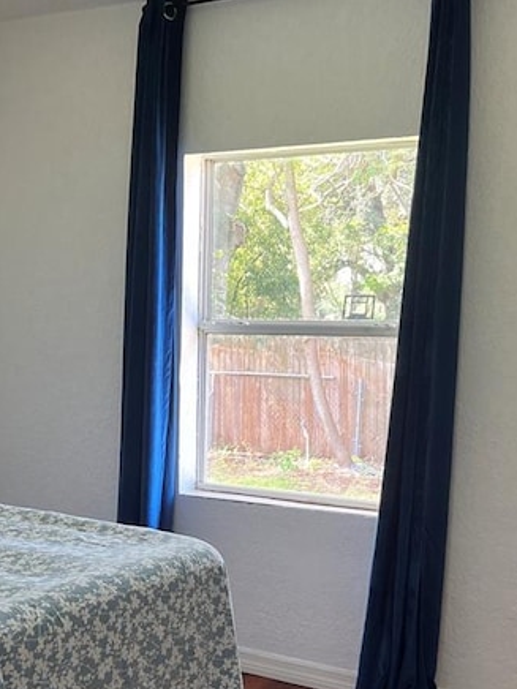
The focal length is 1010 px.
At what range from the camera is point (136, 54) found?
388 centimetres

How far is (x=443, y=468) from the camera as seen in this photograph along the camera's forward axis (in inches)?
129

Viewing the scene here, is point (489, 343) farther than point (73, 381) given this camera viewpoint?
No

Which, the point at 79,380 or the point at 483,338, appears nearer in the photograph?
the point at 483,338

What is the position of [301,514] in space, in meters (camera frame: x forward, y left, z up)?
(3.61, -0.15, -0.62)

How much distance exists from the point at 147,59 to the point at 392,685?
237 centimetres

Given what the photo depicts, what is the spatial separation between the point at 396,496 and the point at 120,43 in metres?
2.01

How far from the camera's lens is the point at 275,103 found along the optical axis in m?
3.65

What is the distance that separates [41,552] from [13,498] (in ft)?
6.26

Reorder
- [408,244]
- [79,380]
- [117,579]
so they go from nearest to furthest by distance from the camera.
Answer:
1. [117,579]
2. [408,244]
3. [79,380]

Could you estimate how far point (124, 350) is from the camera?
3761 mm

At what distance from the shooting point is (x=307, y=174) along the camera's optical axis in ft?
12.2

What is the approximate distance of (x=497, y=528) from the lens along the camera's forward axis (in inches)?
129

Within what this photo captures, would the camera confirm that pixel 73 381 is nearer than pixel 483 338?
No

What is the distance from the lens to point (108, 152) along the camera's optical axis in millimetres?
3953

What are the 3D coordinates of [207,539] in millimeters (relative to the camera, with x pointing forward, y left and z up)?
(3768, 192, -743)

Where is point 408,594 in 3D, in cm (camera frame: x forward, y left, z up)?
(325, -49, -82)

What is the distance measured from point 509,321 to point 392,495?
26.2 inches

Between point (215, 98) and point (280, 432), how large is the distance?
1.23 metres

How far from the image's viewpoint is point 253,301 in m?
3.80

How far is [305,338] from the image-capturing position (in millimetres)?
3703

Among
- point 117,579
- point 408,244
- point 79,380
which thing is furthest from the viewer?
point 79,380

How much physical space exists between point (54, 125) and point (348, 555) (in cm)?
204
